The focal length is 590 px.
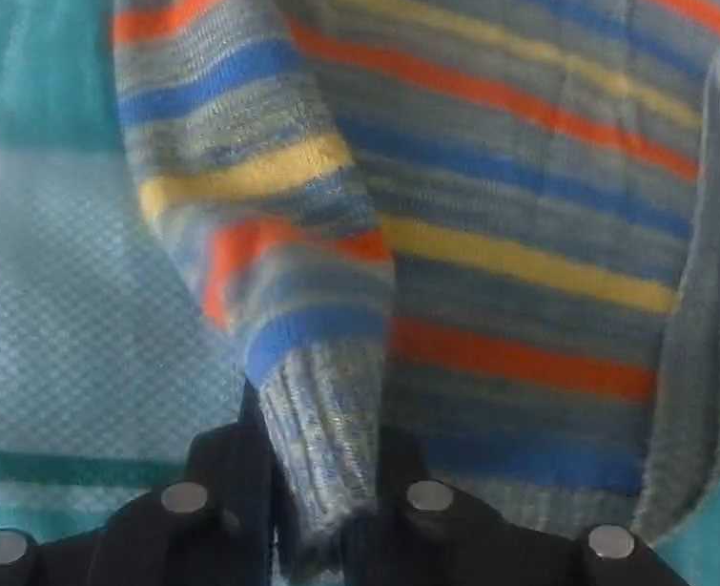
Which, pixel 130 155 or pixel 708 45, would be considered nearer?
pixel 130 155

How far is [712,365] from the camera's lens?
0.469 ft

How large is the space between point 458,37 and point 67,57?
0.115 m

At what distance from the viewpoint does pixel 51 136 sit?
0.424 feet

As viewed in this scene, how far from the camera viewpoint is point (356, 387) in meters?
0.095

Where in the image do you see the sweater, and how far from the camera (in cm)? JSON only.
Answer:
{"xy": [497, 96], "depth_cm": 16.0}

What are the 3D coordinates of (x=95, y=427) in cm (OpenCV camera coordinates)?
(-5.3, 2.8, 11.0)

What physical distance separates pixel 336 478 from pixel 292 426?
12mm

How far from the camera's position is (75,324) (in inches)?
4.55

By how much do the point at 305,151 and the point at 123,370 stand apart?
0.061 metres

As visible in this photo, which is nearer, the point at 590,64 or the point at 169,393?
the point at 169,393

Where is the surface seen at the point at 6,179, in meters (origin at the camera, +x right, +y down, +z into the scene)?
(-0.085, -0.026, 0.122)

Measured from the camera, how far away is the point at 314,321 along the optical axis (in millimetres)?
100

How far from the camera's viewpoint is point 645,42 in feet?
0.606

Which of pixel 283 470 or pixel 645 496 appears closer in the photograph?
pixel 283 470

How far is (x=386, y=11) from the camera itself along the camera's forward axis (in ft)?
0.528

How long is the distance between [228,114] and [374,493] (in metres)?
0.088

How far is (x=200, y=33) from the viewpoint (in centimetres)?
13.4
